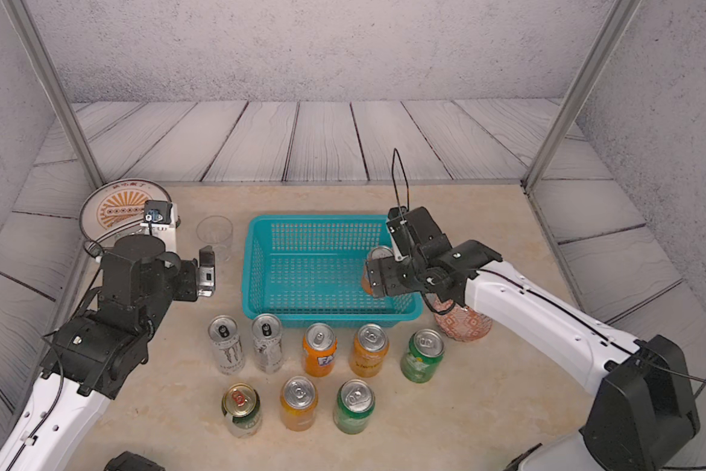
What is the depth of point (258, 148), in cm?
117.7
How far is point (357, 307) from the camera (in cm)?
99.6
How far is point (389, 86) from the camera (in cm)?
104.3
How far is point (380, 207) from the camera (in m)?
1.188
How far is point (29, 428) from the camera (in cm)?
42.8
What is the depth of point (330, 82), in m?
1.038
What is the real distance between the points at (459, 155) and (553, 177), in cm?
24.5
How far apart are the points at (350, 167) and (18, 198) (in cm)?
78.0
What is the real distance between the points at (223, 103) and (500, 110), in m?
0.666
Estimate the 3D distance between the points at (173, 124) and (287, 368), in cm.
64.0
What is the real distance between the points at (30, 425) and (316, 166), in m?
0.924
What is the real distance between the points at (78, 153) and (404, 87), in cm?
81.8
